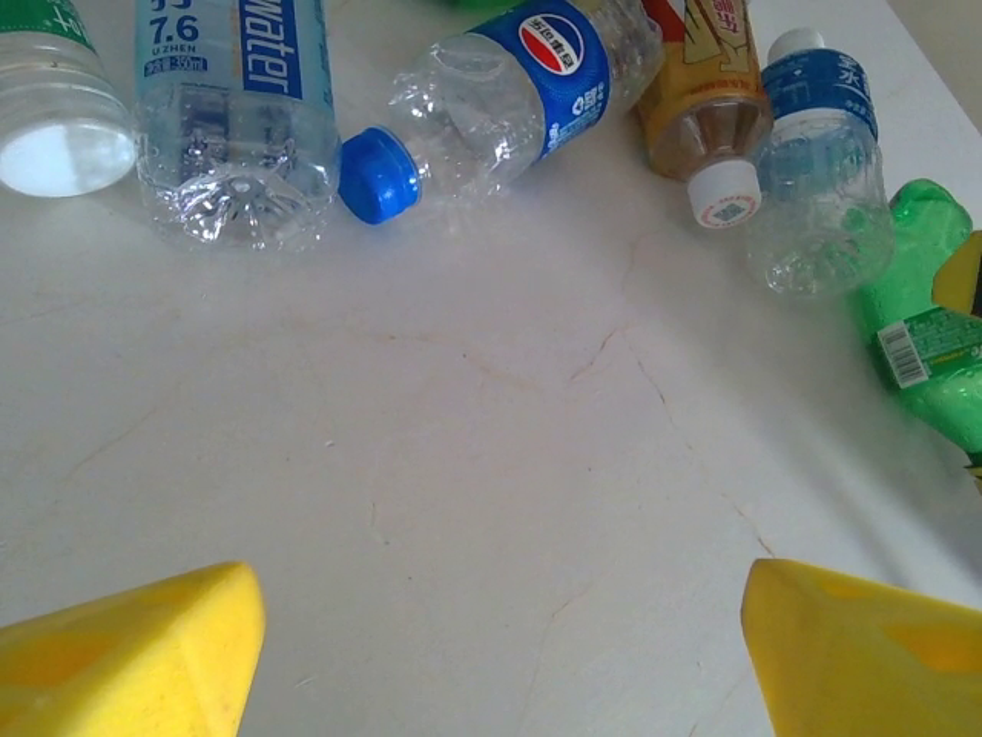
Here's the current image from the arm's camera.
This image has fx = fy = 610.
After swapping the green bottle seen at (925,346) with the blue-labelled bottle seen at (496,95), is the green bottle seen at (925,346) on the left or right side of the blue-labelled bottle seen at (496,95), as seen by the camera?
left
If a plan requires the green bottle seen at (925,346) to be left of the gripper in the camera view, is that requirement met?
no
